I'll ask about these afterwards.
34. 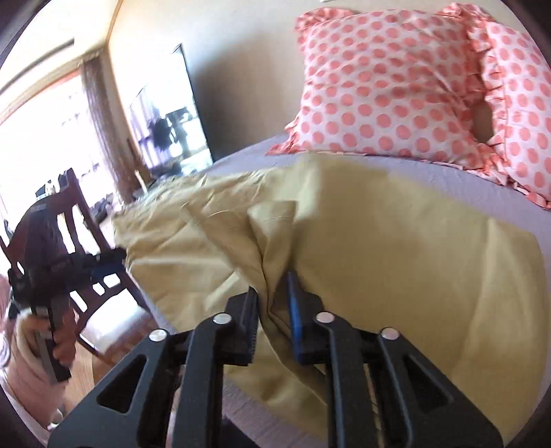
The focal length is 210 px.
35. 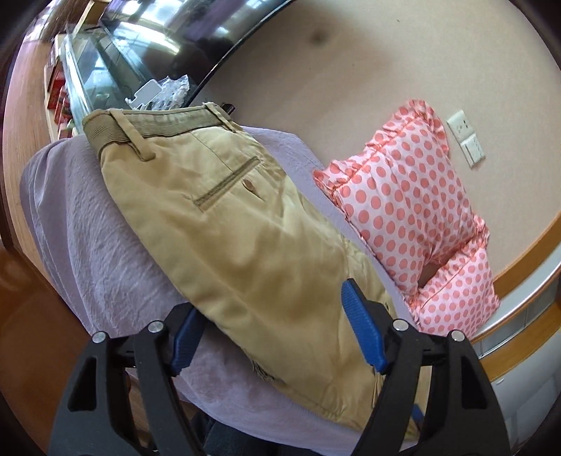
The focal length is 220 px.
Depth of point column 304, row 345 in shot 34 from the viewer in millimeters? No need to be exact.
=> 69 mm.
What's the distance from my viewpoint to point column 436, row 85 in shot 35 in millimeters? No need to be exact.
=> 426 mm.
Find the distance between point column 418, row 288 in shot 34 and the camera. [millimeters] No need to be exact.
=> 119 mm.
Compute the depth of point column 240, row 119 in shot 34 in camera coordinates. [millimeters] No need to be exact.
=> 867 mm.
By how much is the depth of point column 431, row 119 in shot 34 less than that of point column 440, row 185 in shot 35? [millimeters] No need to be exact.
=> 196 mm.
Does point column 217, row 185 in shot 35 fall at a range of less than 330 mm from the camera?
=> Yes.
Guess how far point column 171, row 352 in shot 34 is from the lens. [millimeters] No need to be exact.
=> 62 mm.
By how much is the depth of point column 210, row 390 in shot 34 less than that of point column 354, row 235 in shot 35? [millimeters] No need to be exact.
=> 410 mm.
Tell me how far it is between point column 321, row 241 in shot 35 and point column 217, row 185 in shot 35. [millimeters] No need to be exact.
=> 117 mm.
